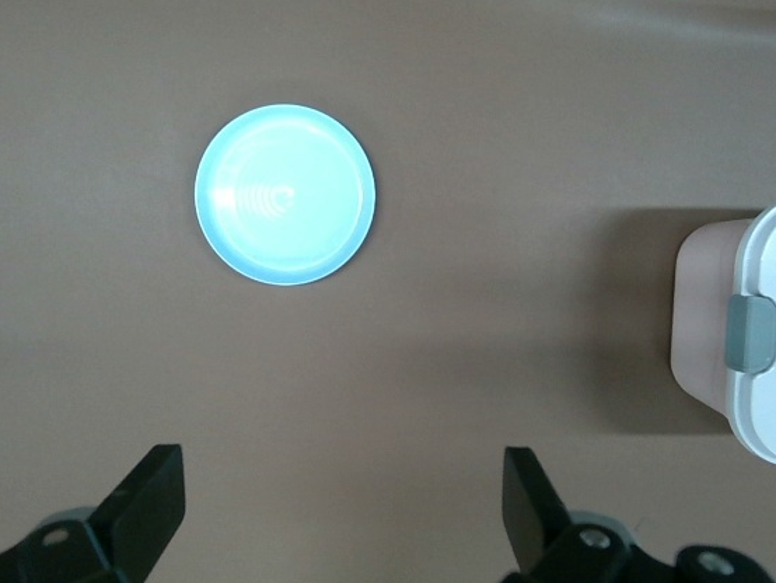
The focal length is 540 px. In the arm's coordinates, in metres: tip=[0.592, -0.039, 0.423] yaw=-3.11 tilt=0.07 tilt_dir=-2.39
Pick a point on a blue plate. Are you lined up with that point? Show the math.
Blue plate: at (283, 181)
Going straight down, the gripper lands at: (347, 313)
Gap right in the image ~ -0.063 m
Gap up in the image ~ 0.143 m
Image right, in the arm's axes = (cos(yaw), sin(yaw)) = (cos(-3.11), sin(-3.11)) = (-1.000, -0.032)
Image up, in the arm's axes = (-sin(yaw), cos(yaw)) = (0.032, -1.000)
Move = gap right * image right + gap up * image up = -0.063 * (-1.000, -0.032) + 0.143 * (0.032, -1.000) = (0.068, -0.141) m
New position = tip + move = (0.592, -0.039) + (0.068, -0.141) = (0.660, -0.180) m
Distance to move = sqrt(0.068**2 + (-0.141)**2) = 0.157 m
Lined up (within 0.02 m)? 0.157 >= 0.02, so no
